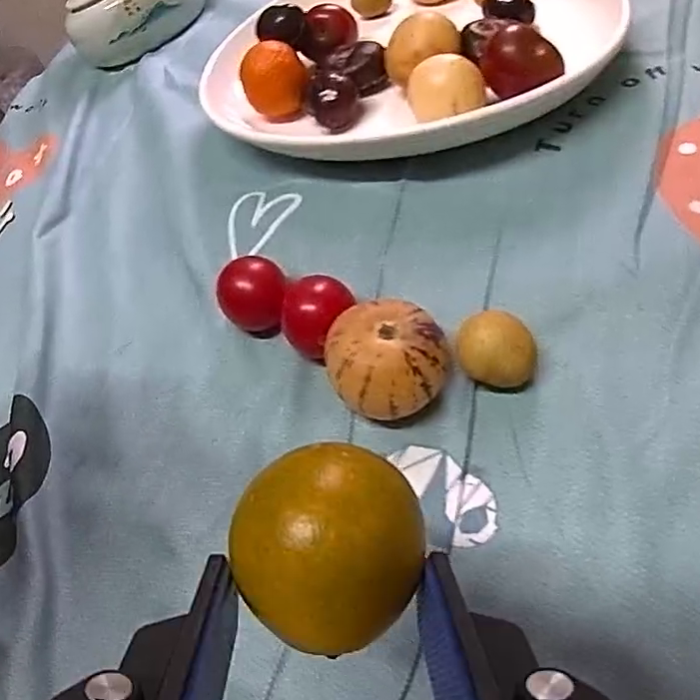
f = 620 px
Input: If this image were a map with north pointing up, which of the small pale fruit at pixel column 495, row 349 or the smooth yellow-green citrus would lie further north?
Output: The small pale fruit.
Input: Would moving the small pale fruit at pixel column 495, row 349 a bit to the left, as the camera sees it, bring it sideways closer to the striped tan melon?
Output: Yes.
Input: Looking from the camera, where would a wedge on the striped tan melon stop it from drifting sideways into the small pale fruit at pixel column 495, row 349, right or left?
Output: Right.
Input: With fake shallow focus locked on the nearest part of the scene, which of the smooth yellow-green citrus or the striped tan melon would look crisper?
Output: The smooth yellow-green citrus.
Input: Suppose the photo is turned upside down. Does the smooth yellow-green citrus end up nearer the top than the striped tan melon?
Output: Yes.
